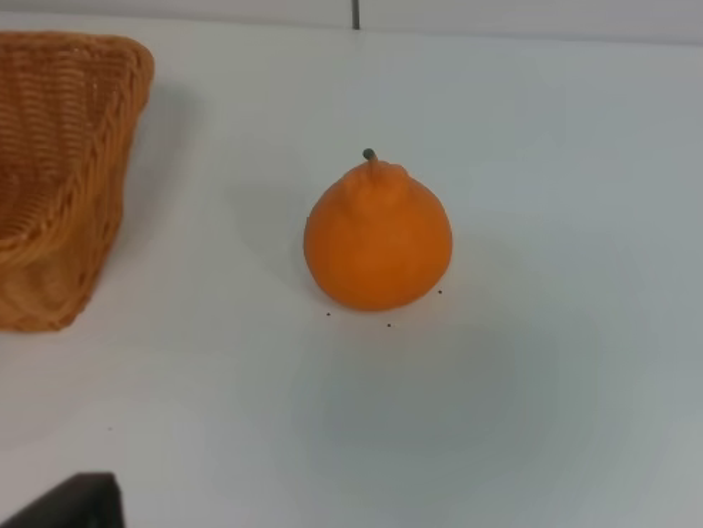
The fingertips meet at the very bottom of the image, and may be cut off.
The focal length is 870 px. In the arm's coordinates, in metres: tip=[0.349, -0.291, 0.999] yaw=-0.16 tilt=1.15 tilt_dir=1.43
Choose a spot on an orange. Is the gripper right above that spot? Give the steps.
Orange: at (377, 233)
Spot straight below the gripper: below the picture
Error right in the picture ≈ -0.028 m
Error up in the picture ≈ 0.288 m
Picture right, in the arm's axes = (cos(yaw), sin(yaw)) = (cos(-0.16), sin(-0.16)) = (0.987, -0.159)
Picture up, in the arm's axes = (-sin(yaw), cos(yaw)) = (0.159, 0.987)
Move = error right · picture right + error up · picture up = -0.028 · (0.987, -0.159) + 0.288 · (0.159, 0.987) = (0.018, 0.289) m
Target = tip + move = (0.349, -0.291) + (0.018, 0.289) = (0.367, -0.002) m
Length of the move = √(0.018² + 0.289²) = 0.290 m
Lined up (within 0.02 m)? 0.290 ≥ 0.02, so no
